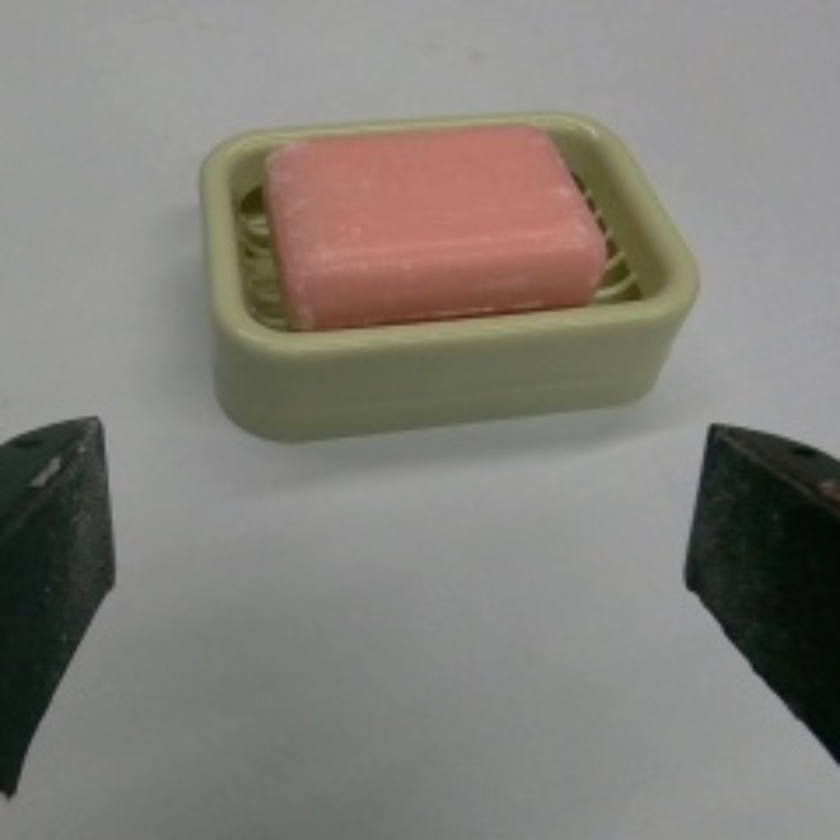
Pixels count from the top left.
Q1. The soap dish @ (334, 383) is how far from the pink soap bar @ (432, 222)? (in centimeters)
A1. About 4.4 centimeters, straight-line.

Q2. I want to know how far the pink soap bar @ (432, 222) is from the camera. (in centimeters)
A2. Approximately 17.6 centimeters.

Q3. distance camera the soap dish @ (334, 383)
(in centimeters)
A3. The soap dish @ (334, 383) sits about 17.6 centimeters away.

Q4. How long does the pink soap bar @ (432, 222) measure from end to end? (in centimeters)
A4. Approximately 7.3 centimeters.

